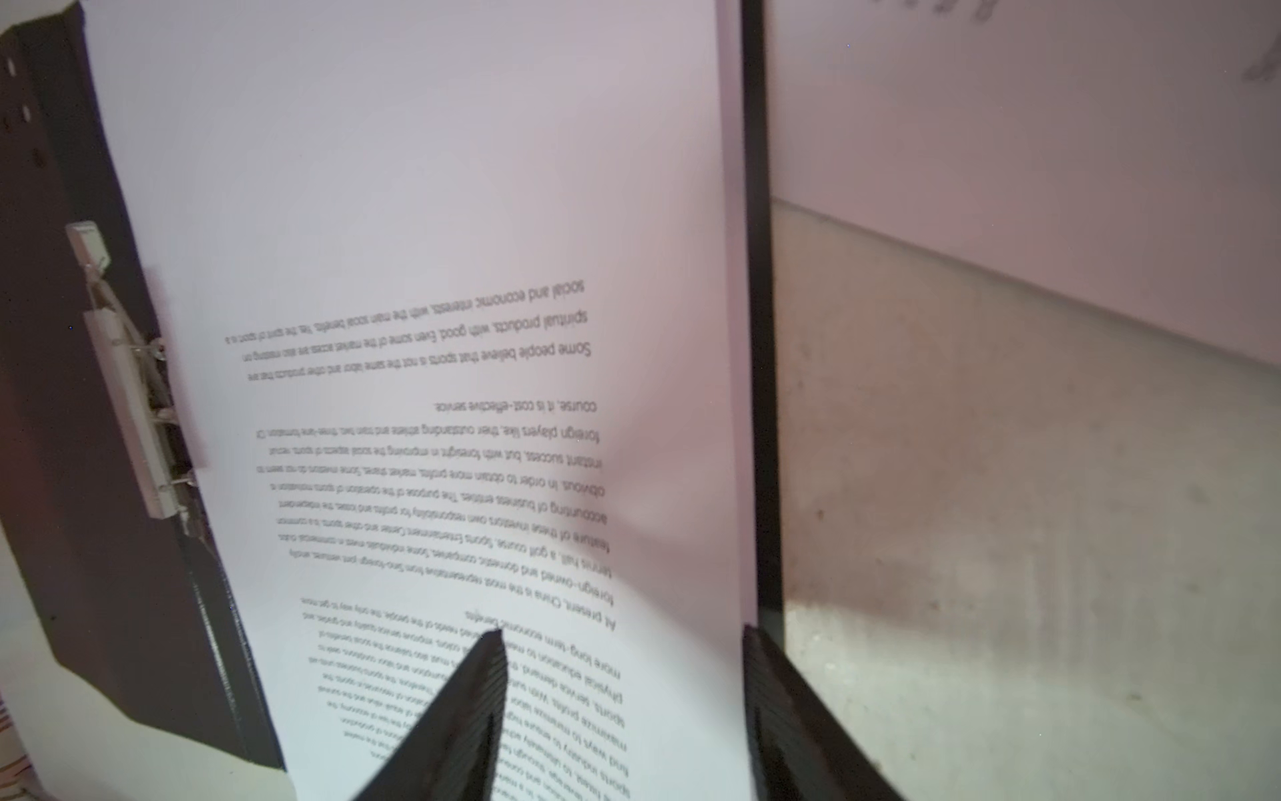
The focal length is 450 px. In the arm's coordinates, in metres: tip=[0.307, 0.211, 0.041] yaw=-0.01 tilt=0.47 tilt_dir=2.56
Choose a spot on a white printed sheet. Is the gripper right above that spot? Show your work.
White printed sheet: pixel (415, 207)
Where the gripper would land: (654, 579)
Gap right in the picture ≈ -0.064 m
Gap up in the picture ≈ 0.090 m
Picture right, in the arm's axes = (cos(yaw), sin(yaw)) = (cos(-0.01), sin(-0.01)) = (1.000, -0.010)
Picture up, in the arm's axes = (-sin(yaw), cos(yaw)) = (0.010, 1.000)
Move = gap right * picture right + gap up * picture up = -0.064 * (1.000, -0.010) + 0.090 * (0.010, 1.000) = (-0.063, 0.091) m
New position = tip + move = (0.307, 0.211) + (-0.063, 0.091) = (0.244, 0.302) m
Length of the move = sqrt((-0.063)^2 + 0.091^2) = 0.111 m
Lined up (within 0.02 m)? 0.111 >= 0.02, so no
